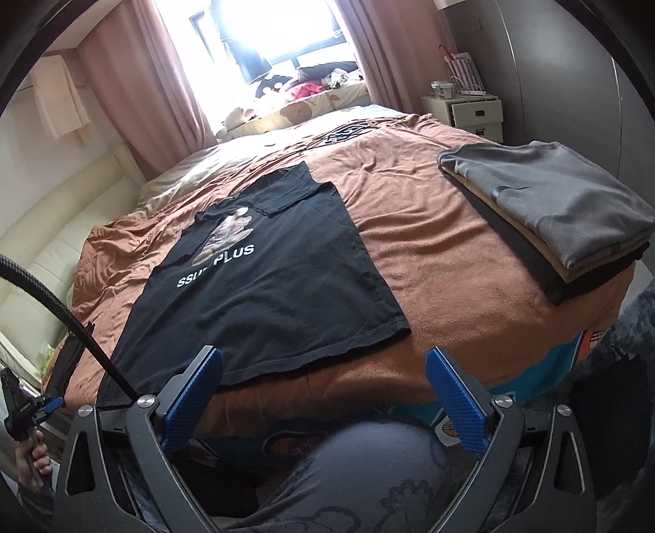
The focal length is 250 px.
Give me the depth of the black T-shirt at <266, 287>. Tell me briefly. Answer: The black T-shirt at <266, 287> sits about 34.2 cm away.
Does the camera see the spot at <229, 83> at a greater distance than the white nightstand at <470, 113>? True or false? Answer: True.
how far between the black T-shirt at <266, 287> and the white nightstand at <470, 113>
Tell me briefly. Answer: Looks like 154.3 cm.
